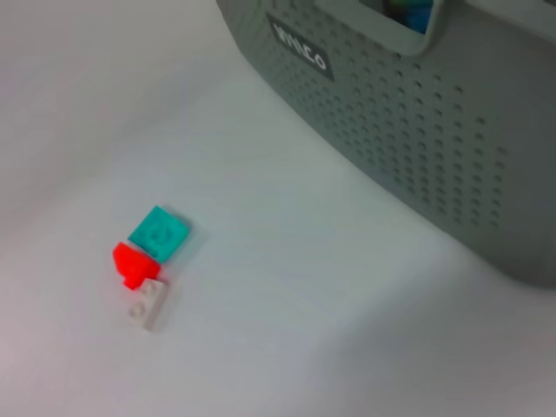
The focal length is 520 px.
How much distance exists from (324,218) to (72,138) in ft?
0.811

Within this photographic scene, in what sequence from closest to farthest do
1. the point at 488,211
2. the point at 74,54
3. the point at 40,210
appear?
the point at 488,211, the point at 40,210, the point at 74,54

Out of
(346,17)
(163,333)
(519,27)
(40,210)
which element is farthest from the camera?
(40,210)

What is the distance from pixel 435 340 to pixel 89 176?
29.7 cm

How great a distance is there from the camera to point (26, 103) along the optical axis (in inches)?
19.75

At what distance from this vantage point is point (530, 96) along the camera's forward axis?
16.9 cm

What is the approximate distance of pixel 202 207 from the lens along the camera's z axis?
1.261 ft

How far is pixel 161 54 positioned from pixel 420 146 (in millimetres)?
307

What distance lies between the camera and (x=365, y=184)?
1.158 feet

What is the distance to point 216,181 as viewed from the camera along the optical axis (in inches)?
15.43

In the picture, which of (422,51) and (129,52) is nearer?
(422,51)

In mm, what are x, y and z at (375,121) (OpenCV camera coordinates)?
(48, -47, 271)

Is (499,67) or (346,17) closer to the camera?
(499,67)

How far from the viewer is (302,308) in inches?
12.78

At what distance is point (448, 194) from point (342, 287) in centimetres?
9.3

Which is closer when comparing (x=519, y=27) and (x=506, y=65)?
(x=519, y=27)

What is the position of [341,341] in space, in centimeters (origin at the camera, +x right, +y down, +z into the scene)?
(3.4, 7.6, 30.8)

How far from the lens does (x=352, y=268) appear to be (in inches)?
12.89

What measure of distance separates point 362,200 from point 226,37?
21.1cm

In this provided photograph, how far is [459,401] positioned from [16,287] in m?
0.320

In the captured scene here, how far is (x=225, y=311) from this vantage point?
0.339 meters

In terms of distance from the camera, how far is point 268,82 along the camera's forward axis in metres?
0.403

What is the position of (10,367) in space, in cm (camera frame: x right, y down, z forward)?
(-18.9, 10.8, 36.8)
